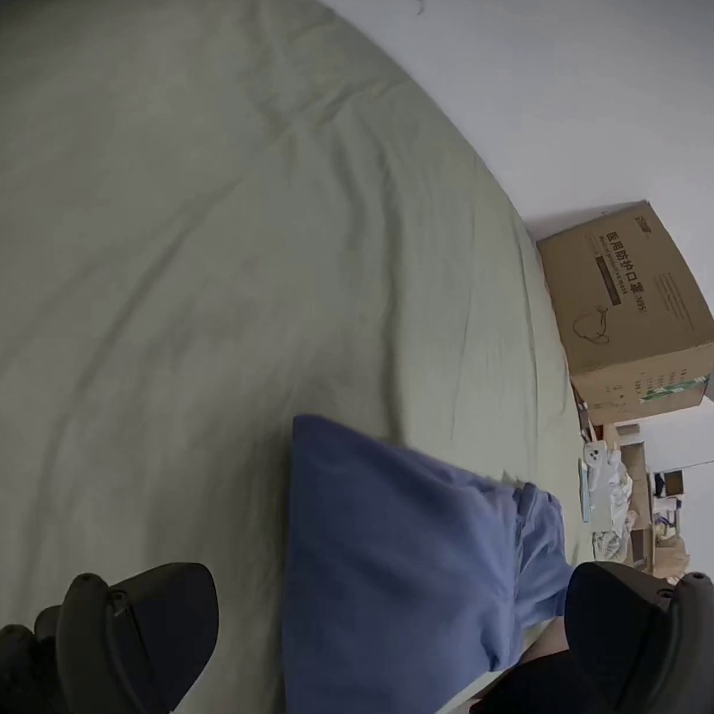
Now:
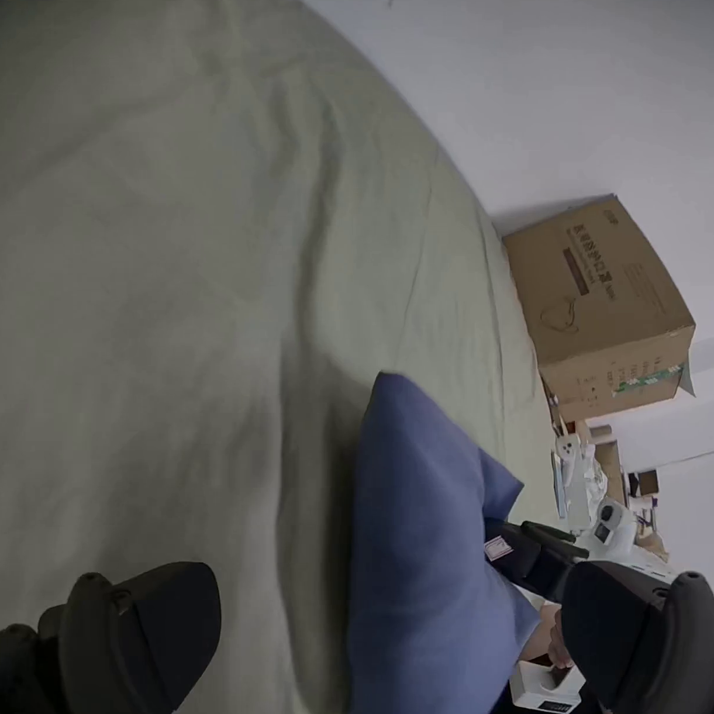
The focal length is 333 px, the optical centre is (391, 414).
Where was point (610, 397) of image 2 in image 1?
[638, 403]
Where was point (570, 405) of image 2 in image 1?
[599, 410]
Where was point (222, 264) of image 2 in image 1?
[329, 359]
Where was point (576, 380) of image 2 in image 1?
[605, 388]
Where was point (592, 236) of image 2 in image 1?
[624, 245]
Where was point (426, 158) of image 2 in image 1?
[466, 178]
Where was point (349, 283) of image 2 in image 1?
[418, 350]
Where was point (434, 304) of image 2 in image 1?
[481, 346]
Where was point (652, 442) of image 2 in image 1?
[679, 445]
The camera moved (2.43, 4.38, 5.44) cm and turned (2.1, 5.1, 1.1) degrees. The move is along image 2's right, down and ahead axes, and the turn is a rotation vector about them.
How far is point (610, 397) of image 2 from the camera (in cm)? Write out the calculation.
Match in image 1: (638, 403)
Lens distortion: too large to triangulate
Estimated depth ≈ 102.4 cm
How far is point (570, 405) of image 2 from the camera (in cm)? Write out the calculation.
Match in image 1: (599, 410)
Lens distortion: too large to triangulate
Estimated depth ≈ 109.5 cm
